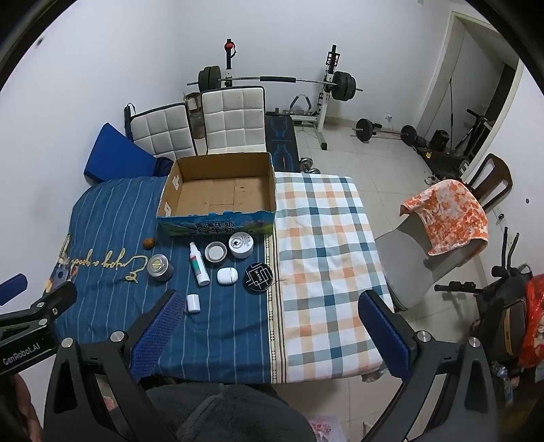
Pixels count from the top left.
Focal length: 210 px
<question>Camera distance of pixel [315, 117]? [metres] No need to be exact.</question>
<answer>2.09</answer>
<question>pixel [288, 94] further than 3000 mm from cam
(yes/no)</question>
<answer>no</answer>
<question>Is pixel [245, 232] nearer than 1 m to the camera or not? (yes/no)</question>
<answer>yes</answer>
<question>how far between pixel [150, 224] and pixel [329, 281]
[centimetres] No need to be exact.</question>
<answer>58</answer>
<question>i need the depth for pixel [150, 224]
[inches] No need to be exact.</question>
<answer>24</answer>
